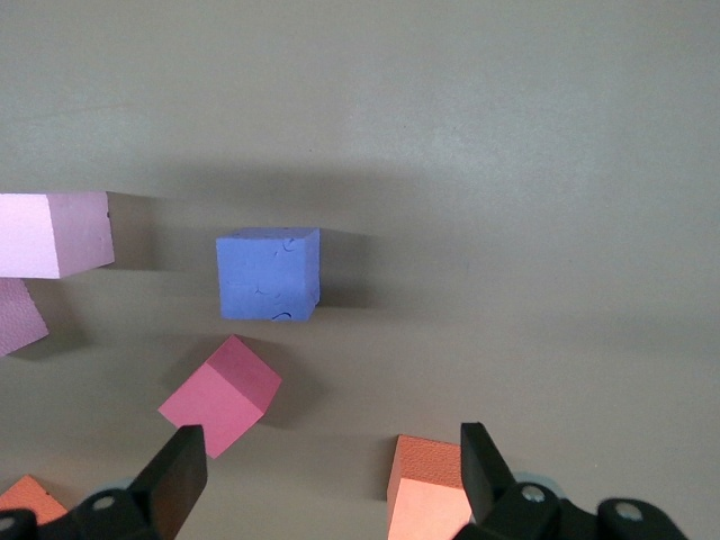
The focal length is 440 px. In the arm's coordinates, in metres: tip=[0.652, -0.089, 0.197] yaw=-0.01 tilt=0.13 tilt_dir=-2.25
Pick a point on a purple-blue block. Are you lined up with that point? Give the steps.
Purple-blue block: pixel (268, 267)
Spot straight below the gripper: (365, 291)
Offset right in the image: about -0.064 m
Offset up in the image: about 0.032 m
Image right, in the arm's axes = (cos(yaw), sin(yaw)) = (cos(-0.01), sin(-0.01)) = (1.000, -0.010)
Image up, in the arm's axes = (-sin(yaw), cos(yaw)) = (0.010, 1.000)
Move = offset right * image right + offset up * image up = -0.064 * (1.000, -0.010) + 0.032 * (0.010, 1.000) = (-0.064, 0.033) m
New position = tip + move = (0.652, -0.089) + (-0.064, 0.033) = (0.588, -0.056) m
Length of the move = sqrt((-0.064)^2 + 0.033^2) = 0.072 m
Lined up (within 0.02 m)? 0.072 >= 0.02, so no
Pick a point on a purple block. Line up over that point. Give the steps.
Purple block: pixel (24, 326)
Spot straight below the gripper: (365, 291)
Offset right in the image: about -0.288 m
Offset up in the image: about -0.027 m
Image right, in the arm's axes = (cos(yaw), sin(yaw)) = (cos(-0.01), sin(-0.01)) = (1.000, -0.010)
Image up, in the arm's axes = (-sin(yaw), cos(yaw)) = (0.010, 1.000)
Move = offset right * image right + offset up * image up = -0.288 * (1.000, -0.010) + (-0.027) * (0.010, 1.000) = (-0.288, -0.024) m
New position = tip + move = (0.652, -0.089) + (-0.288, -0.024) = (0.364, -0.113) m
Length of the move = sqrt((-0.288)^2 + (-0.024)^2) = 0.289 m
Lined up before moving (within 0.02 m)? 0.289 >= 0.02, so no
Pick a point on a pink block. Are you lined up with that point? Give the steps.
Pink block: pixel (228, 394)
Spot straight below the gripper: (365, 291)
Offset right in the image: about -0.099 m
Offset up in the image: about -0.065 m
Image right, in the arm's axes = (cos(yaw), sin(yaw)) = (cos(-0.01), sin(-0.01)) = (1.000, -0.010)
Image up, in the arm's axes = (-sin(yaw), cos(yaw)) = (0.010, 1.000)
Move = offset right * image right + offset up * image up = -0.099 * (1.000, -0.010) + (-0.065) * (0.010, 1.000) = (-0.100, -0.064) m
New position = tip + move = (0.652, -0.089) + (-0.100, -0.064) = (0.552, -0.153) m
Length of the move = sqrt((-0.100)^2 + (-0.064)^2) = 0.119 m
Lined up (within 0.02 m)? 0.119 >= 0.02, so no
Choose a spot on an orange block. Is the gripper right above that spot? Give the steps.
Orange block: pixel (429, 506)
Spot straight below the gripper: (365, 291)
Offset right in the image: about 0.052 m
Offset up in the image: about -0.157 m
Image right, in the arm's axes = (cos(yaw), sin(yaw)) = (cos(-0.01), sin(-0.01)) = (1.000, -0.010)
Image up, in the arm's axes = (-sin(yaw), cos(yaw)) = (0.010, 1.000)
Move = offset right * image right + offset up * image up = 0.052 * (1.000, -0.010) + (-0.157) * (0.010, 1.000) = (0.050, -0.158) m
New position = tip + move = (0.652, -0.089) + (0.050, -0.158) = (0.702, -0.247) m
Length of the move = sqrt(0.050^2 + (-0.158)^2) = 0.166 m
Lined up (within 0.02 m)? 0.166 >= 0.02, so no
